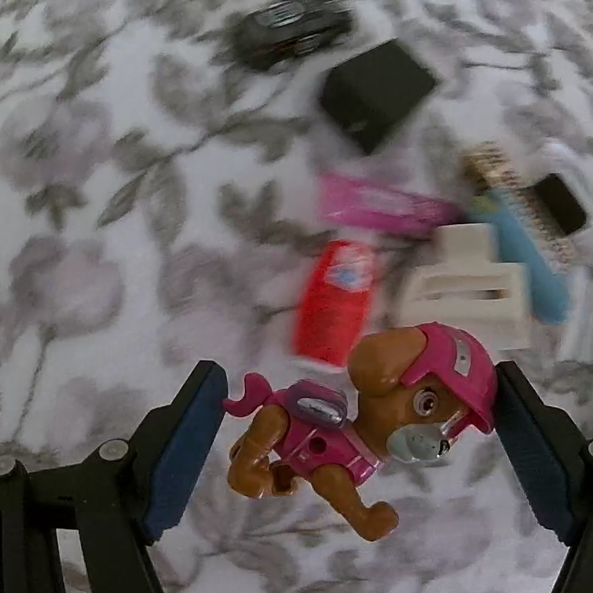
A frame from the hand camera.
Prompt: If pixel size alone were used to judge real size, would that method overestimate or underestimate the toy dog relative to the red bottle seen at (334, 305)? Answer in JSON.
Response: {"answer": "overestimate"}

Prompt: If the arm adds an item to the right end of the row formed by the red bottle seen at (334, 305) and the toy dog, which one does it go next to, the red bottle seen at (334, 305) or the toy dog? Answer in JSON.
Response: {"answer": "the toy dog"}

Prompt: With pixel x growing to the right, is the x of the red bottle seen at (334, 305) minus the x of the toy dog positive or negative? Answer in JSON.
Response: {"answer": "negative"}

